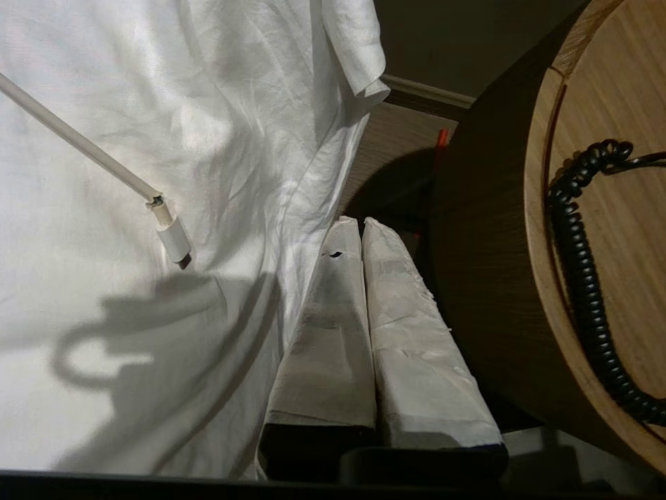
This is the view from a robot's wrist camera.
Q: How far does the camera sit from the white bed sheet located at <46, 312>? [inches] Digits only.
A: 7.1
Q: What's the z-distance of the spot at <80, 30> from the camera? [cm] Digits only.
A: 16.7
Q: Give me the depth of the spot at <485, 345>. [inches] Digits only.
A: 14.8
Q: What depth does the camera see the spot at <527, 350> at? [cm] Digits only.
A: 31.8
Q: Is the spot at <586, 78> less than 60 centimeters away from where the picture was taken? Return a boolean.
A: True
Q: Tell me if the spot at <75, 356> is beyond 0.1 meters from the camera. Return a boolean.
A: True
